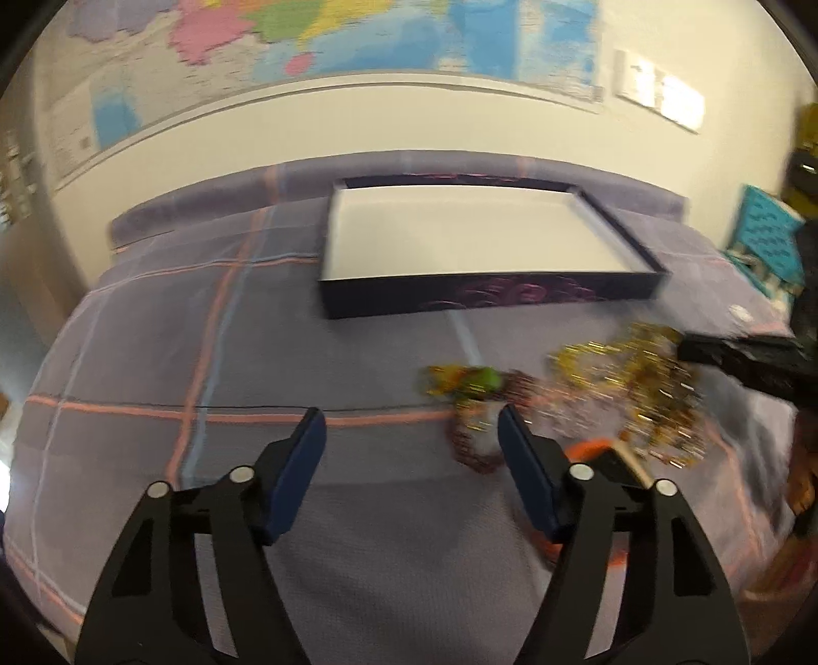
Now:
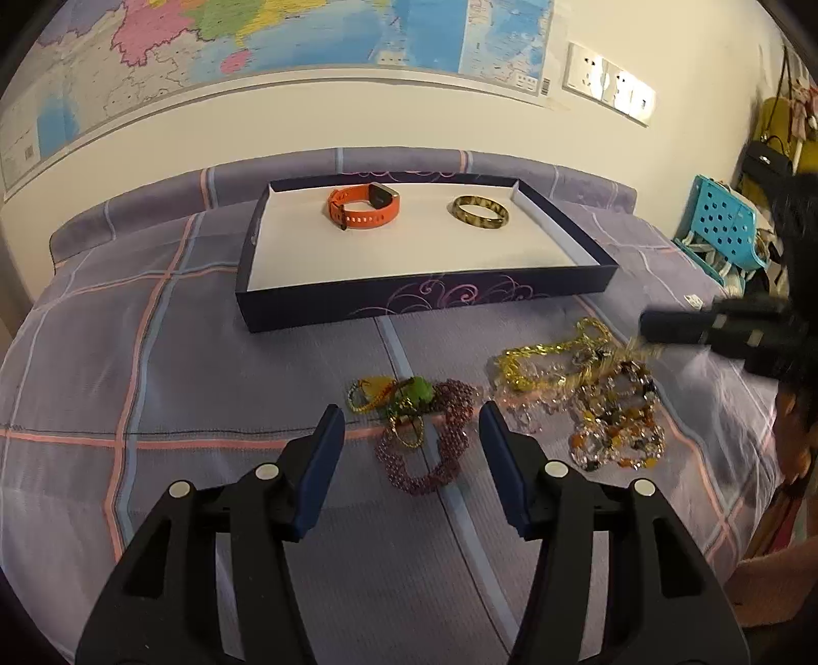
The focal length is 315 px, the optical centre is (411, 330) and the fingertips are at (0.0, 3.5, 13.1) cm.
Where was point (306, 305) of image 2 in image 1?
[382, 295]
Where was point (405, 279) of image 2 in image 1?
[474, 276]
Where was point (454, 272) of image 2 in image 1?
[519, 273]
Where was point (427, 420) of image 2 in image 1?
[492, 406]
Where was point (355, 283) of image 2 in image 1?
[428, 277]
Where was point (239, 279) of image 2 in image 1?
[320, 268]
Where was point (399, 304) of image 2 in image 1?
[469, 299]
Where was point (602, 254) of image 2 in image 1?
[655, 262]
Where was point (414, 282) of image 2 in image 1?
[482, 279]
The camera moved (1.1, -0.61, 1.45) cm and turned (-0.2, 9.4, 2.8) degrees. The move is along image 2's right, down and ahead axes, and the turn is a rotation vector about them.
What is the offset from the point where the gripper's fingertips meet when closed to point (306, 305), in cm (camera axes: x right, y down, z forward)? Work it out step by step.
Match in image 1: (382, 295)
Lens distortion: too large to triangulate
Estimated depth ≈ 17.5 cm
Right of the camera ≈ -6.1 cm
Down from the camera ≈ -1.5 cm
From the fingertips = (right, down, depth) − fingertips = (-6.1, -1.5, 17.5) − (0.0, 3.5, 13.1) = (-6.1, -5.0, 4.4) cm
Would the fingertips close on that exact spot? no
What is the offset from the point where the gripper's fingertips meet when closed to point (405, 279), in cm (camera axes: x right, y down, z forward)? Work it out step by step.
Match in image 1: (474, 276)
Lens distortion: too large to triangulate
Estimated depth ≈ 18.1 cm
Right of the camera = (x − centre x) × depth ÷ focal length = (405 − 411) × 18.1 ÷ 315 = -0.3 cm
Down from the camera = (y − centre y) × depth ÷ focal length = (279 − 330) × 18.1 ÷ 315 = -2.9 cm
From the fingertips = (right, down, depth) − fingertips = (-0.3, -2.9, 18.1) − (0.0, 3.5, 13.1) = (-0.3, -6.4, 5.0) cm
Would the fingertips close on that exact spot? no
